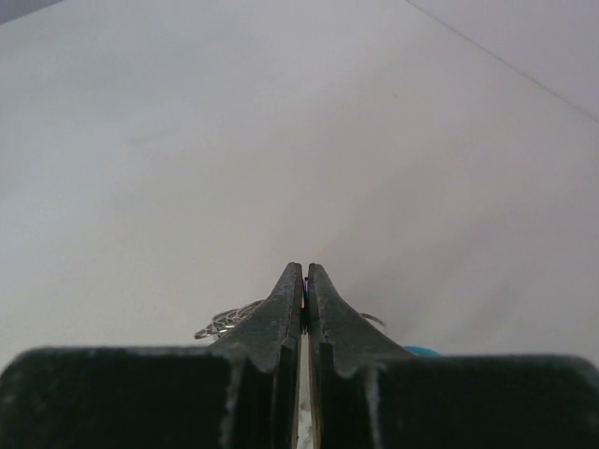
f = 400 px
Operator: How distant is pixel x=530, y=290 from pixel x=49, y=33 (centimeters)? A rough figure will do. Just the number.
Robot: 69
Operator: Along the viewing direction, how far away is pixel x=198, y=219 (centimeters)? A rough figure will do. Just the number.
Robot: 42
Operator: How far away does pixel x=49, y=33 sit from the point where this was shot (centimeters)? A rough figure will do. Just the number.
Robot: 56
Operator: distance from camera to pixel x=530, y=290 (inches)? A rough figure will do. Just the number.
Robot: 16
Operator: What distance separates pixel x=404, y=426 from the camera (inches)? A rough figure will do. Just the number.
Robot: 1
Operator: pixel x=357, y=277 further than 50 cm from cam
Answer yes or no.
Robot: no
